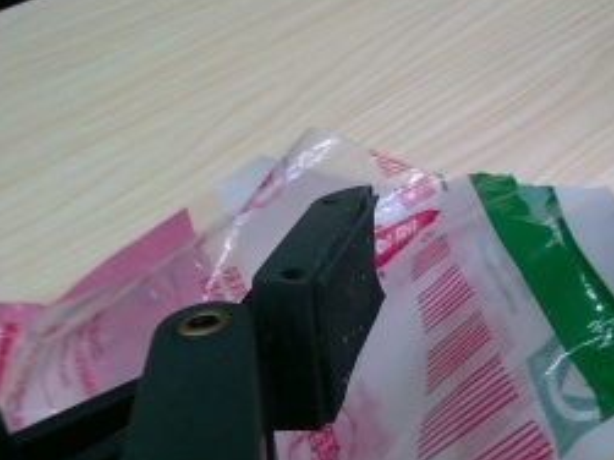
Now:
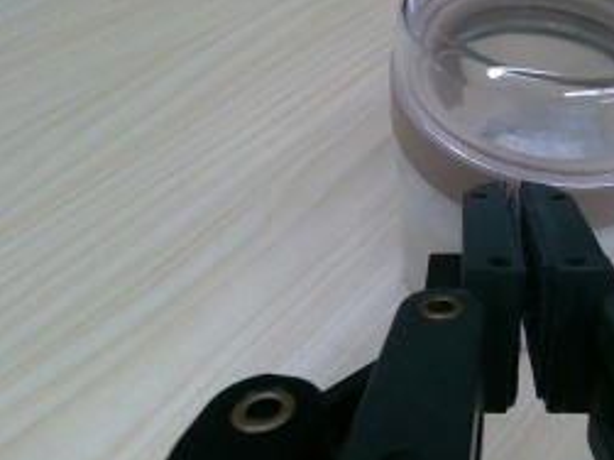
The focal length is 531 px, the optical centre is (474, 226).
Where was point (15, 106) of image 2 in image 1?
[392, 11]
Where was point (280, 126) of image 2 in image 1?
[581, 25]
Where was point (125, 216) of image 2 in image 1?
[478, 77]
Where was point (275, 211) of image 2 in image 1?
[585, 79]
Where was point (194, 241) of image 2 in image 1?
[528, 93]
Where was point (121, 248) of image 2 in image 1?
[478, 95]
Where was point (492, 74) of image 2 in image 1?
out of view
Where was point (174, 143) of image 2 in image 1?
[504, 34]
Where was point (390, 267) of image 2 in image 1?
out of view
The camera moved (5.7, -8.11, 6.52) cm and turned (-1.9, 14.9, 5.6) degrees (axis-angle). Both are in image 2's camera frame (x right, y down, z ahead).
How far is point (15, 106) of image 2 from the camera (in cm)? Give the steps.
Same point in image 1: (392, 11)
Lens distortion: small
Without the rotation = (392, 11) rotated by (1.9, -14.9, -5.6) degrees = (214, -12)
Shift in x = 214 − 15 = 199 px
Pixels from centre = 214 − 474 = -260 px
Depth = (focal length × move right − pixels from centre × move ahead) ÷ shift = (531 × 5.7 − (-260) × 6.52) ÷ 199 = (3026.7 − (-1695.2)) ÷ 199 = 4721.9 ÷ 199 = 23.7 cm
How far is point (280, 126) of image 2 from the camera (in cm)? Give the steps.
Same point in image 1: (581, 25)
Lens distortion: small
Without the rotation = (581, 25) rotated by (1.9, -14.9, -5.6) degrees = (421, 5)
Shift in x = 421 − 280 = 141 px
Pixels from centre = 421 − 474 = -53 px
Depth = (focal length × move right − pixels from centre × move ahead) ÷ shift = (531 × 5.7 − (-53) × 6.52) ÷ 141 = (3026.7 − (-345.56)) ÷ 141 = 3372.26 ÷ 141 = 23.9 cm
